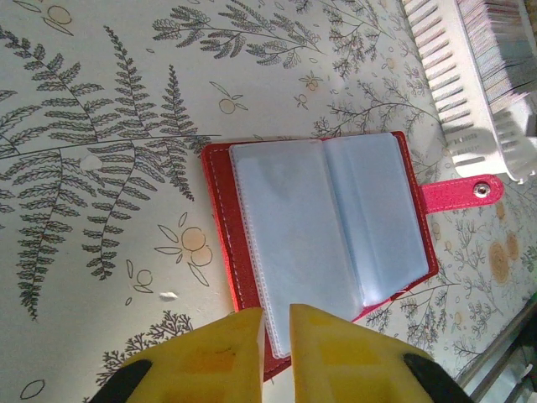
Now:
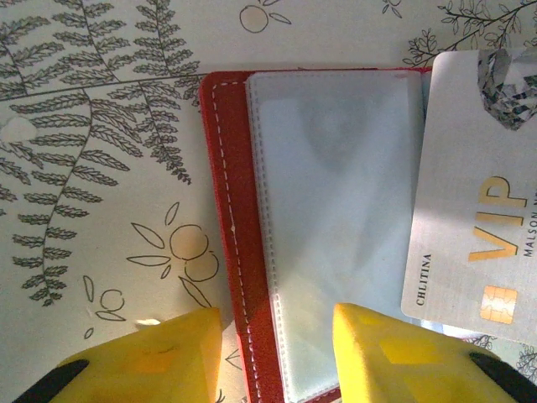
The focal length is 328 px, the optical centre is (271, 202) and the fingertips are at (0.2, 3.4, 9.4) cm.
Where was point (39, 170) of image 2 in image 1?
[102, 188]
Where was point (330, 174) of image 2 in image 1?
[282, 201]
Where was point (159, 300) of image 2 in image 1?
[175, 278]
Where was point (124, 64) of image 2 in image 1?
[155, 127]
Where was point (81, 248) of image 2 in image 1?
[126, 240]
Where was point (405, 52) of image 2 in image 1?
[312, 128]
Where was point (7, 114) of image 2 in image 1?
[85, 153]
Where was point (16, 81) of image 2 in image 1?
[92, 134]
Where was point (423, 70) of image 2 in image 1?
[323, 139]
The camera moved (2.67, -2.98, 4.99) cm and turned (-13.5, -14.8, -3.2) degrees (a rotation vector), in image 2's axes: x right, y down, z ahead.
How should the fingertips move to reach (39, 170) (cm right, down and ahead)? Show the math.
Same point in image 1: (102, 188)
Lens distortion: small
Without the rotation = (102, 188) rotated by (13.5, 14.8, 3.2) degrees = (197, 106)
Disparity in x = 197 − 39 = 158 px
Pixels from centre = 197 − 271 = -74 px
Depth = (focal length × move right − pixels from centre × move ahead) ÷ disparity = (328 × 2.67 − (-74) × 4.99) ÷ 158 = (875.76 − (-369.26)) ÷ 158 = 1245.02 ÷ 158 = 7.9 cm
Right of the camera = (x − centre x) × depth ÷ focal length = (39 − 271) × 7.9 ÷ 328 = -5.6 cm
Down from the camera = (y − centre y) × depth ÷ focal length = (170 − 202) × 7.9 ÷ 328 = -0.8 cm
Offset = (right, down, depth) − fingertips = (-5.6, -0.8, 7.9) − (0.2, 3.4, 9.4) = (-5.8, -4.2, -1.5) cm
Between the fingers? no
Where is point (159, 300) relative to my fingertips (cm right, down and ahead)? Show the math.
Same point in image 1: (175, 278)
Lens distortion: small
Without the rotation = (175, 278) rotated by (13.5, 14.8, 3.2) degrees = (262, 195)
Disparity in y = 195 − 300 = -105 px
Pixels from centre = 195 − 202 = -7 px
Depth = (focal length × move down − pixels from centre × move ahead) ÷ disparity = (328 × (-2.98) − (-7) × 4.99) ÷ (-105) = (-977.44 − (-34.93)) ÷ (-105) = -942.51 ÷ (-105) = 9.0 cm
Right of the camera = (x − centre x) × depth ÷ focal length = (159 − 271) × 9.0 ÷ 328 = -3.1 cm
Down from the camera = (y − centre y) × depth ÷ focal length = (300 − 202) × 9.0 ÷ 328 = 2.7 cm
Offset = (right, down, depth) − fingertips = (-3.1, 2.7, 9.0) − (0.2, 3.4, 9.4) = (-3.3, -0.7, -0.4) cm
Between the fingers? maybe
